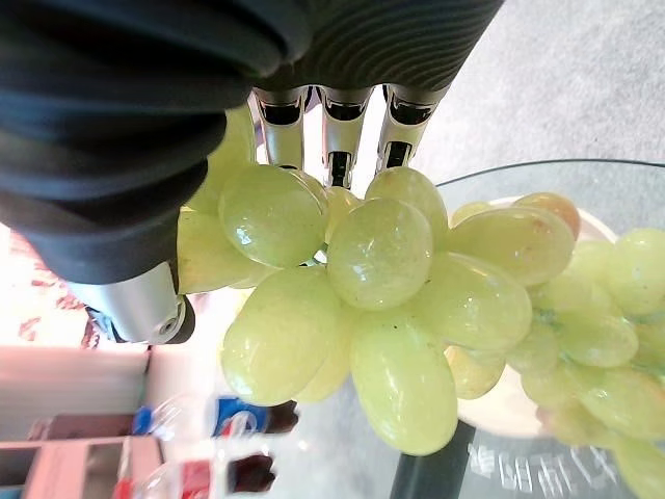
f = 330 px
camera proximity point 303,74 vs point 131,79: point 131,79
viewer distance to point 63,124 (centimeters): 4.1
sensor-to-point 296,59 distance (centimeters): 7.2
